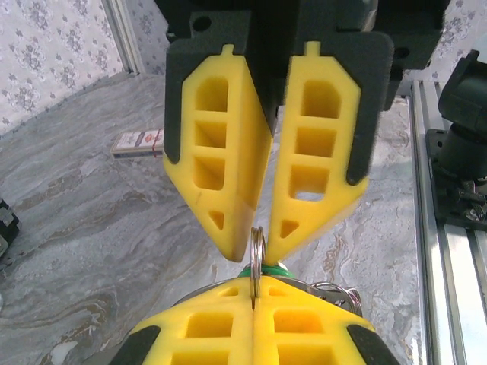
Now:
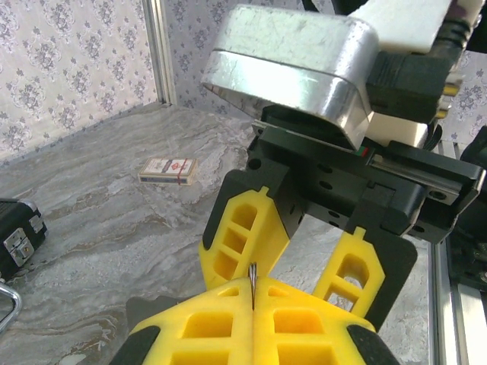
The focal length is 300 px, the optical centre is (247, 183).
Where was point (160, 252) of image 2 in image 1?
[142, 229]
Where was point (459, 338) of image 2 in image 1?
[446, 277]
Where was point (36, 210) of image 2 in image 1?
[2, 202]
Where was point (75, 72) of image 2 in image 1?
[24, 46]
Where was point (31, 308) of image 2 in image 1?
[14, 302]
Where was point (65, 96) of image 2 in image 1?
[18, 75]
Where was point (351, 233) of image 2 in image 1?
moved
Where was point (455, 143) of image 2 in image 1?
[436, 82]
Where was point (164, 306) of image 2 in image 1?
[152, 282]
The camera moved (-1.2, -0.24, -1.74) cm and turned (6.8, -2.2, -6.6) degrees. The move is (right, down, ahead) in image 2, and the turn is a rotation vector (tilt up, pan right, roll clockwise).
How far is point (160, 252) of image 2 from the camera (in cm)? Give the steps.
In image 1: (142, 229)
Lens distortion: small
Corrected for the turn = (142, 229) rotated by (-6.8, 2.2, 6.6) degrees = (146, 253)
Parallax in x = 146 - 160 = -14 px
Pixels from centre = 146 - 247 = -101 px
Depth = (focal length * move right - pixels from centre * move ahead) / parallax = (300 * (-1.2) - (-101) * (-1.74)) / (-14) = (-360 - 175.74) / (-14) = -535.74 / (-14) = 38.3 cm
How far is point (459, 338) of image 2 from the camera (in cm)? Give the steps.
In image 1: (446, 277)
Lens distortion: small
Corrected for the turn = (446, 277) rotated by (-6.8, 2.2, 6.6) degrees = (459, 346)
Parallax in y = 346 - 338 = 8 px, too small to triangulate
Estimated depth ~ 28.6 cm
